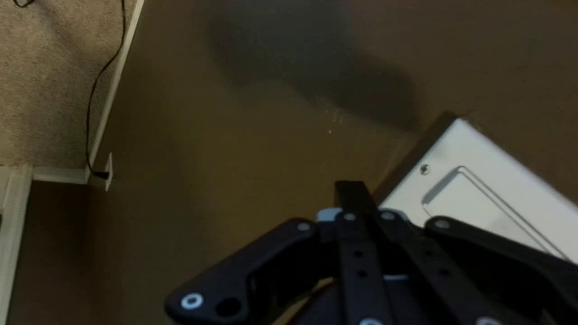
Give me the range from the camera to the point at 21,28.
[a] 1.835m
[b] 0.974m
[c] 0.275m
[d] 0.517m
b
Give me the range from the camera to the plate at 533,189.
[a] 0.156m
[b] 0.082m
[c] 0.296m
a
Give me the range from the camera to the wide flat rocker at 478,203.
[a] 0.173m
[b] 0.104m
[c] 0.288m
a
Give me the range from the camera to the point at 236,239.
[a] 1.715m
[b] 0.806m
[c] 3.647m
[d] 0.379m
d
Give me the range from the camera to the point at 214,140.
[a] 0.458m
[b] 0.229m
a
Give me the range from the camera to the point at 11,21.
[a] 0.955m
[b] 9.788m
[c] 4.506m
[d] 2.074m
a
